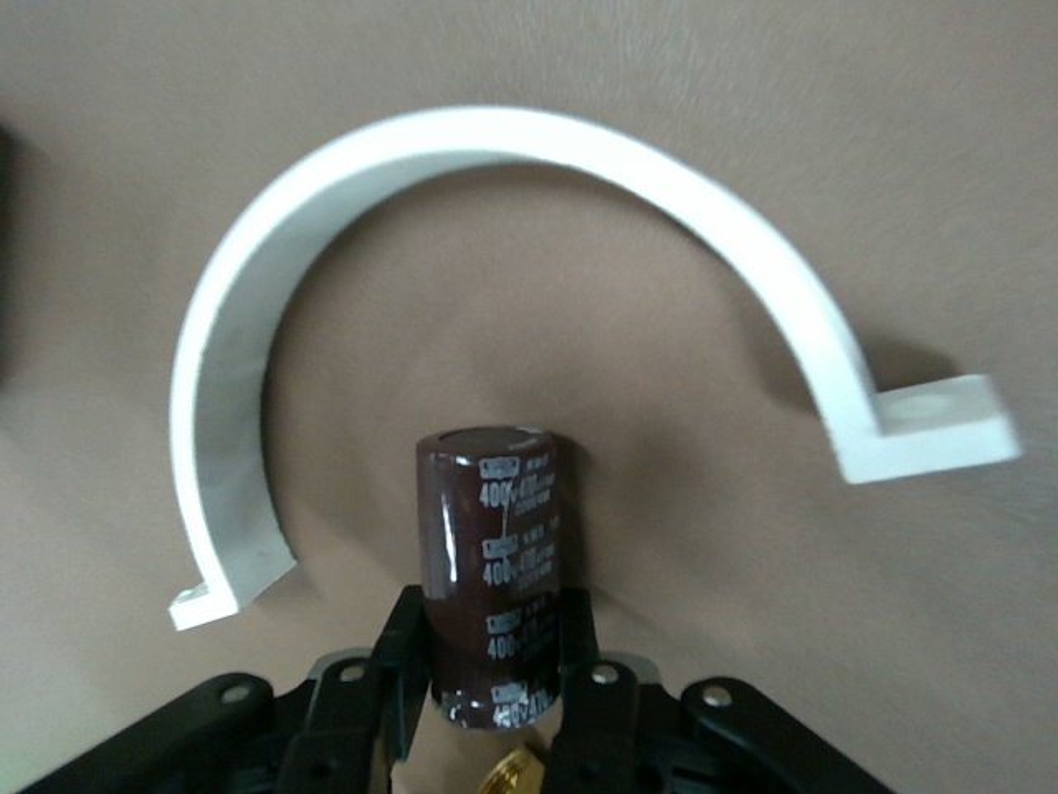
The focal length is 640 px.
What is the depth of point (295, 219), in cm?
13.4
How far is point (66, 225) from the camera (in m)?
0.181
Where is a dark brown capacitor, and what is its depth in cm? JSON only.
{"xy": [491, 571], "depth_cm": 13.0}
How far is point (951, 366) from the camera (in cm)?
12.1
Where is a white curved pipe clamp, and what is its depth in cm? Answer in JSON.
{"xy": [480, 149], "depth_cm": 11.8}
